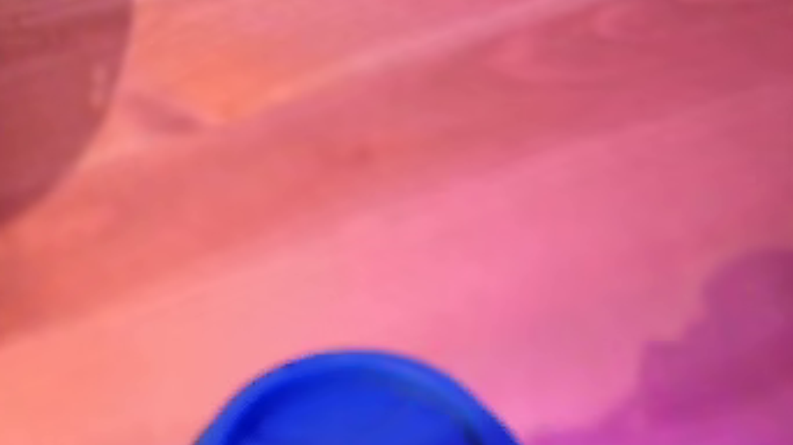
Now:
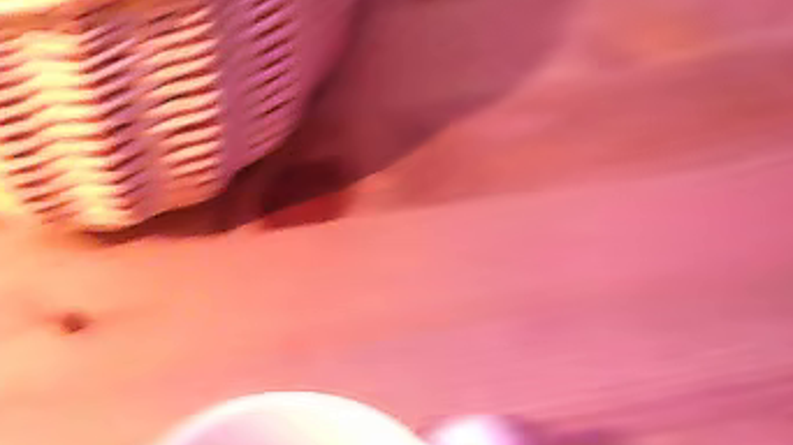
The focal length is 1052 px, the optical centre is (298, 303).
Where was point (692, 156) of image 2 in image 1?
[274, 236]
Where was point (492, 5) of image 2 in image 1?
[22, 73]
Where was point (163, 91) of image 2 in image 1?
out of view
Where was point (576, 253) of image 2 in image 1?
[151, 387]
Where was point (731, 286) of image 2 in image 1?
hidden
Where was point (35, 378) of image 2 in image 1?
out of view
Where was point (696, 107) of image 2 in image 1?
[274, 172]
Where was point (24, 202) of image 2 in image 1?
out of view
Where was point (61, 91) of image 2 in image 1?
out of view
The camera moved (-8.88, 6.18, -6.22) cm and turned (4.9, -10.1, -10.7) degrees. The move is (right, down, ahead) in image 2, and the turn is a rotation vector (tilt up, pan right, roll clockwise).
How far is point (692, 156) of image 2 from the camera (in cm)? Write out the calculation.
Match in image 1: (274, 236)
Lens distortion: small
With the camera's turn undone = (274, 236) rotated by (-4.9, 10.1, 10.7) degrees = (464, 340)
Parallax in x = 464 - 692 = -228 px
Pixels from centre = 464 - 298 = 166 px
Depth = (focal length · move right - pixels from centre · move ahead) / parallax = (1052 · (-8.88) - 166 · (-6.22)) / (-228) = (-9341.76 - (-1032.52)) / (-228) = -8309.24 / (-228) = 36.4 cm
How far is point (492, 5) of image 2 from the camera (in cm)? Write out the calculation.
Match in image 1: (22, 73)
Lens distortion: small
With the camera's turn undone = (22, 73) rotated by (-4.9, 10.1, 10.7) degrees = (252, 142)
Parallax in x = 252 - 492 = -240 px
Pixels from centre = 252 - 298 = -46 px
Depth = (focal length · move right - pixels from centre · move ahead) / parallax = (1052 · (-8.88) - (-46) · (-6.22)) / (-240) = (-9341.76 - 286.12) / (-240) = -9627.88 / (-240) = 40.1 cm
